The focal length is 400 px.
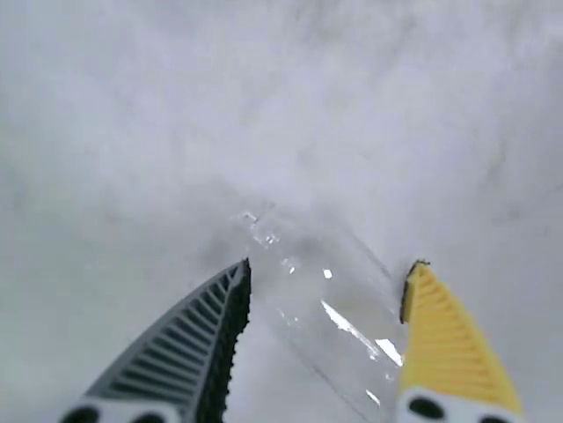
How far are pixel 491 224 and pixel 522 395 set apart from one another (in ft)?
0.237

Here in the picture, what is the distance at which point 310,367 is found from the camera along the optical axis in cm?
15.7

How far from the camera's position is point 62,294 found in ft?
0.501

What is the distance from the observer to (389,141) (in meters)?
0.143

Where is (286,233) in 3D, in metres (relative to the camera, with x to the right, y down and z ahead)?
(0.001, 0.008, 0.149)

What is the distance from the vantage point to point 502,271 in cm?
15.1

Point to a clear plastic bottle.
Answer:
(330, 304)

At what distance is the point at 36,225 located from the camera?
148 millimetres

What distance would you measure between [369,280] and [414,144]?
0.174 feet

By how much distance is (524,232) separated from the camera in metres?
0.148

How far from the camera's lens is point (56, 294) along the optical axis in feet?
0.501

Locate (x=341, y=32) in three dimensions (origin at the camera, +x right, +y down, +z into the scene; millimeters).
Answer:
(20, -62, 137)

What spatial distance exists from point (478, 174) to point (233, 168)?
3.51 inches

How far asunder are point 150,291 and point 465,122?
131 mm

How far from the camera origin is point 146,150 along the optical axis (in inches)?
5.65
